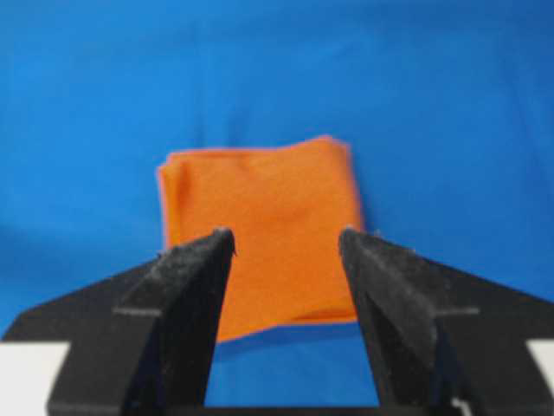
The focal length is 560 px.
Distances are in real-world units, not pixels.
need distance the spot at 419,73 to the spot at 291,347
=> about 0.276 meters
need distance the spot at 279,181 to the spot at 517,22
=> about 0.289 meters
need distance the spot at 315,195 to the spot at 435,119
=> about 0.135 meters
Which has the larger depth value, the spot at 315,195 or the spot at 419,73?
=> the spot at 419,73
